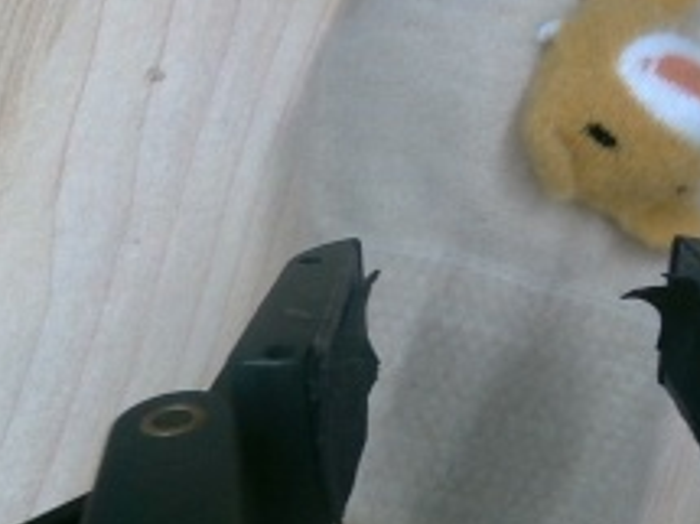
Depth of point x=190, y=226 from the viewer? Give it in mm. 174 mm
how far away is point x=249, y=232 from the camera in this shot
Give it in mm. 173 mm
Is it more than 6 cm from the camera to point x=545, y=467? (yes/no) yes
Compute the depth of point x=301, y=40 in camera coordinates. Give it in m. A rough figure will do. 0.18 m
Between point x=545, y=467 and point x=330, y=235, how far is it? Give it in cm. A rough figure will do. 6 cm
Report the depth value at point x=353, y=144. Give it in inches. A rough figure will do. 6 in
